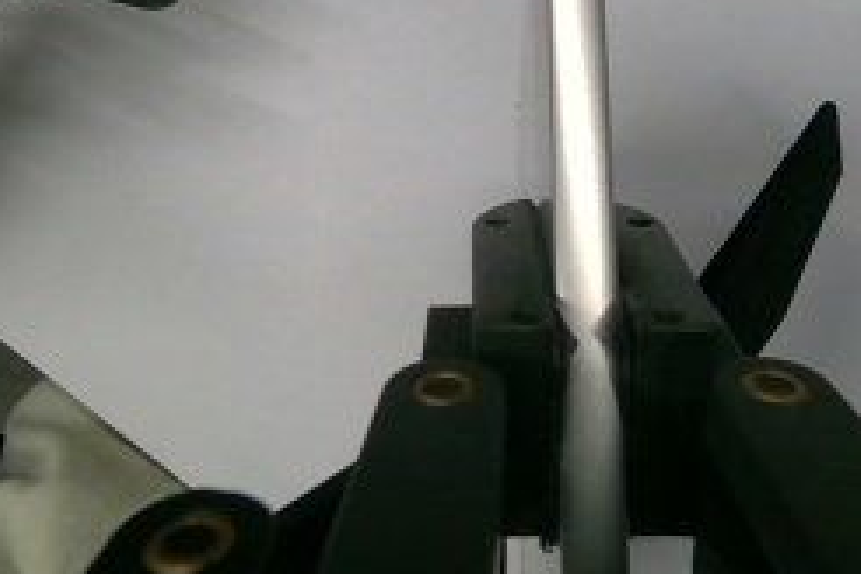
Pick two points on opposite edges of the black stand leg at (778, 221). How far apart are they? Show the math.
Actual span ≈ 2.2 cm
Edge pixels: (752, 208), (814, 240)
Apparent span = √((814 − 752)² + (240 − 208)²) = 70 px
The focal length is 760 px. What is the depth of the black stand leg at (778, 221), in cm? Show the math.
Distance = focal length × actual span ÷ apparent span = 760 × 2.2 ÷ 70 = 23.9 cm
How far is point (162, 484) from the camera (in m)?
0.326
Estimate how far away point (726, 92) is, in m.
0.259
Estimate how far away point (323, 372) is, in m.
0.284
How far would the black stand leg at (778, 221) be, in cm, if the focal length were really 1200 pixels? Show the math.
Distance = focal length × actual span ÷ apparent span = 1200 × 2.2 ÷ 70 = 37.7 cm
